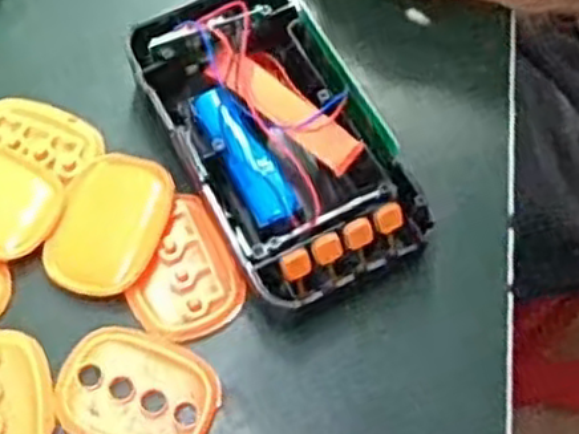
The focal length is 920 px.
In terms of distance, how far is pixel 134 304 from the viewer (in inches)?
14.68

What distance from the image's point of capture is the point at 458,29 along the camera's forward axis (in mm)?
446

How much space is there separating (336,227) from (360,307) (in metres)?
0.039

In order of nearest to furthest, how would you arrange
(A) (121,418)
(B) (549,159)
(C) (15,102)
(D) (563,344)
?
(A) (121,418) < (C) (15,102) < (B) (549,159) < (D) (563,344)

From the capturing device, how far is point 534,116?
24.24 inches

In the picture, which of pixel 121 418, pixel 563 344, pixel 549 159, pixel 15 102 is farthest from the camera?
pixel 563 344

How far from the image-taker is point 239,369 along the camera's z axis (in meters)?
0.366

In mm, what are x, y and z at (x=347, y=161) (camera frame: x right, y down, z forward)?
(23, -23, 374)

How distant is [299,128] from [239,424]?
121 mm

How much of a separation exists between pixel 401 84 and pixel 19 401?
22.2 cm

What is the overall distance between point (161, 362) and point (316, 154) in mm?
104

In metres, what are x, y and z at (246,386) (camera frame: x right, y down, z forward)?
(-0.017, 0.067, 0.363)

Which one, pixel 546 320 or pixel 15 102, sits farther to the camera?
pixel 546 320

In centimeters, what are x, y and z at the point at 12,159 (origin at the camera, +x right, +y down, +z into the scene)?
(-12.1, -2.5, 39.6)

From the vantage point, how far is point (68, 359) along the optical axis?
36.4cm

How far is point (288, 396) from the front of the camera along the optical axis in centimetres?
36.4

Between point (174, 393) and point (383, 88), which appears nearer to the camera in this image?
point (174, 393)

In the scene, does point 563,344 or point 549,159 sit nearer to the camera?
point 549,159

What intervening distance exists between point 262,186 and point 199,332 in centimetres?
6.5

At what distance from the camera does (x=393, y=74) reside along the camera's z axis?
440 mm

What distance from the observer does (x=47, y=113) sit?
409 millimetres

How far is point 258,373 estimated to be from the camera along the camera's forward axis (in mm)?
366

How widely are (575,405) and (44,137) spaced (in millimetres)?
817
